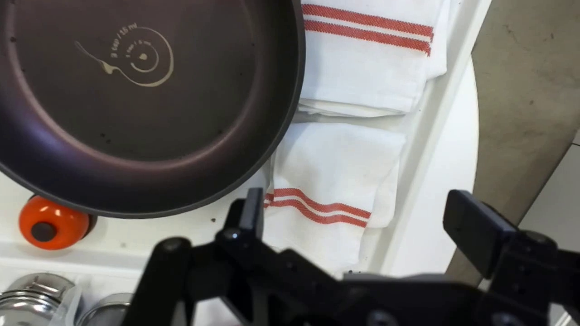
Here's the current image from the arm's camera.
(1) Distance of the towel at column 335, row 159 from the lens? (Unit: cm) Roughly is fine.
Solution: 38
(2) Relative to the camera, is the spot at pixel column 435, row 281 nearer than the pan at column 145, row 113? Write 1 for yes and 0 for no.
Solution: 1
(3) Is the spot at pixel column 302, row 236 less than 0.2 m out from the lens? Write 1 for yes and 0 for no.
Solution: 0
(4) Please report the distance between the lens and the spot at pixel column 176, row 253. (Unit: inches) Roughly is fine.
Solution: 4
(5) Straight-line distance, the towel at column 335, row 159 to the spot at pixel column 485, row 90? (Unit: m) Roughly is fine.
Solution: 1.16
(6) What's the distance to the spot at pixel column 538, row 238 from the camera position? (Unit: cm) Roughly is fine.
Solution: 12
